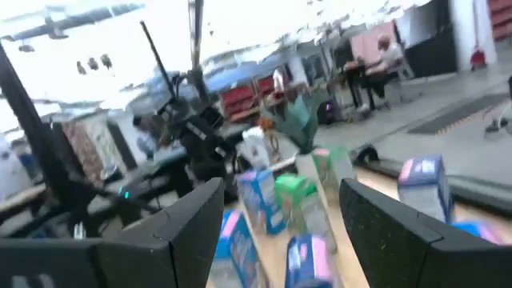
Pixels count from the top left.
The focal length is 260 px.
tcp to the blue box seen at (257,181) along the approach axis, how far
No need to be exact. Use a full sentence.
The approach depth from the fingertips to the blue box seen at (257,181) is about 14 in.
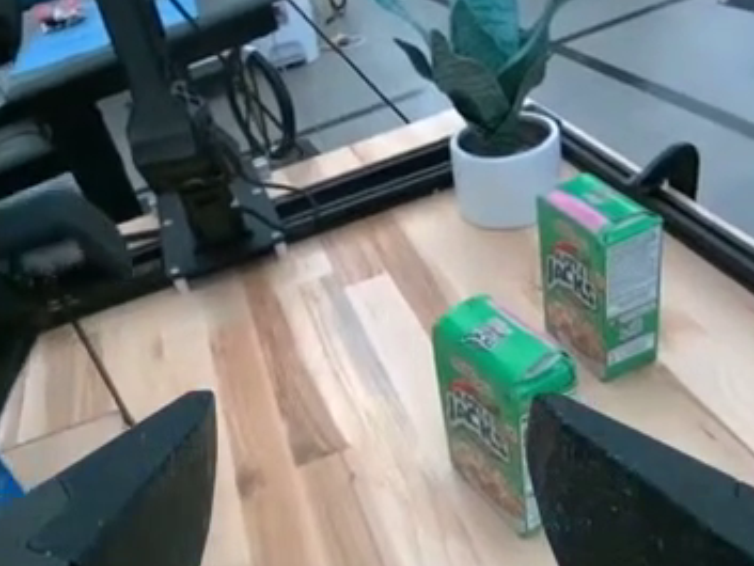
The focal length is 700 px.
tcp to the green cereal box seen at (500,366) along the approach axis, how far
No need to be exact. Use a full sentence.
The approach depth from the fingertips to the green cereal box seen at (500,366) is about 9 in.
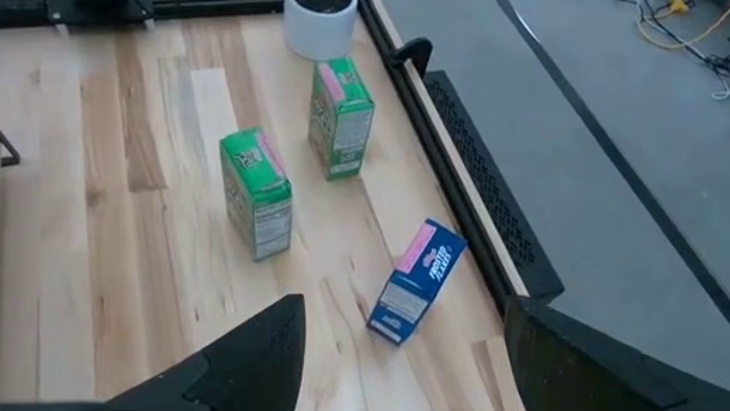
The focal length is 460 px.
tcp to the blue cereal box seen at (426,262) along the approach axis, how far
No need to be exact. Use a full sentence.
The approach depth from the fingertips to the blue cereal box seen at (426,262) is about 10 in.
